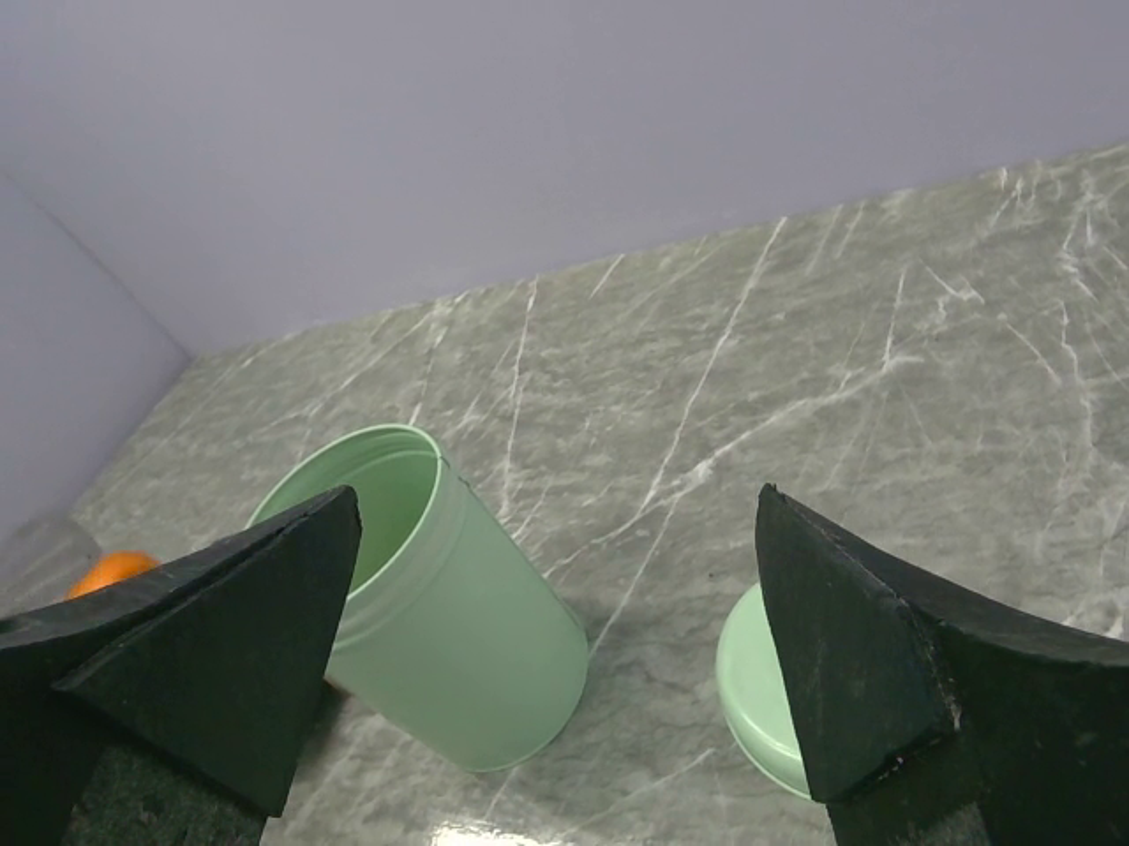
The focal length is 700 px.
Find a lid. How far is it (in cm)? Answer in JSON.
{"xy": [750, 682], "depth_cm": 31.0}
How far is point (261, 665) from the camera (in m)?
0.105
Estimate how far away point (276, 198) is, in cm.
72.7
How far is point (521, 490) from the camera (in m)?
0.490
